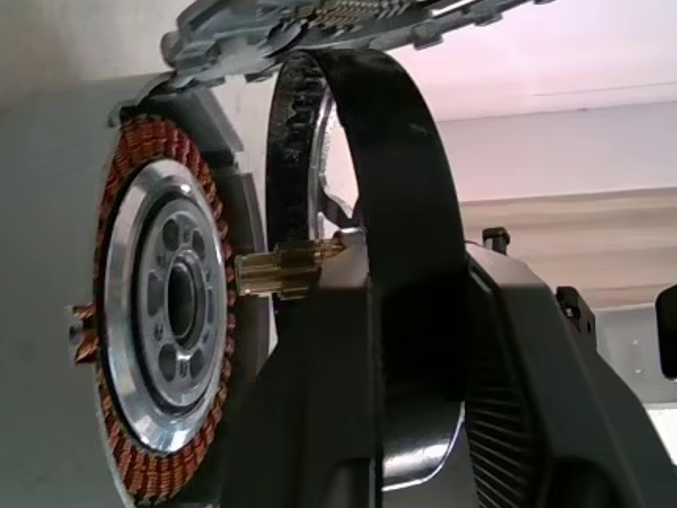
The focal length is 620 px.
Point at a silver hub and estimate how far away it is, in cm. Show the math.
Location: (164, 291)
Endpoints: (164, 161), (164, 452)
Size in the image = 452 - 161 = 291 px
Actual size ≈ 6.1 cm
Distance = focal length · actual size / size in the image = 620 · 6.1 / 291 = 13.0 cm
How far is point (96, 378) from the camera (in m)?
0.09
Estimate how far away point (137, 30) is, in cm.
18.2
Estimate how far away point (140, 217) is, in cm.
12.1
